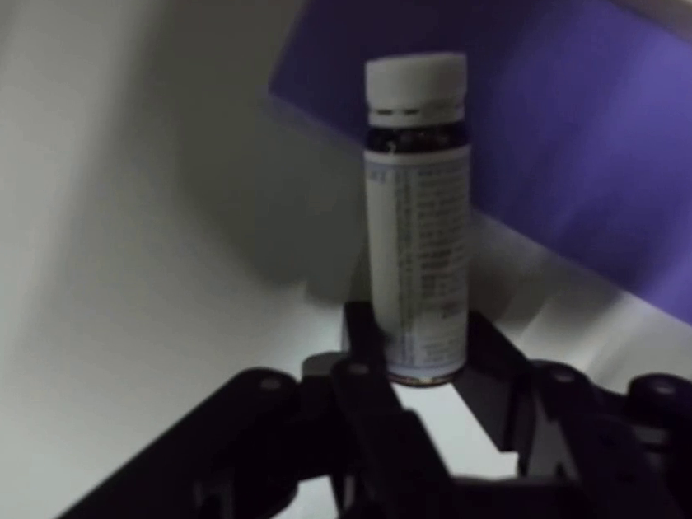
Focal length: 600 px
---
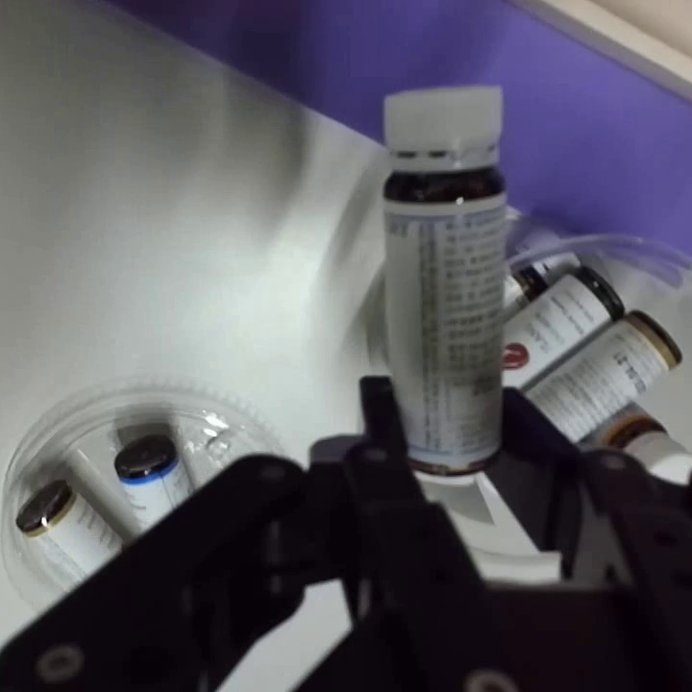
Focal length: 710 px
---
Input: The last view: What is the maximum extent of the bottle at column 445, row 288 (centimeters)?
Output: Roughly 8.1 cm.
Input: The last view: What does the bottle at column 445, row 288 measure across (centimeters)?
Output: Roughly 2.6 cm.
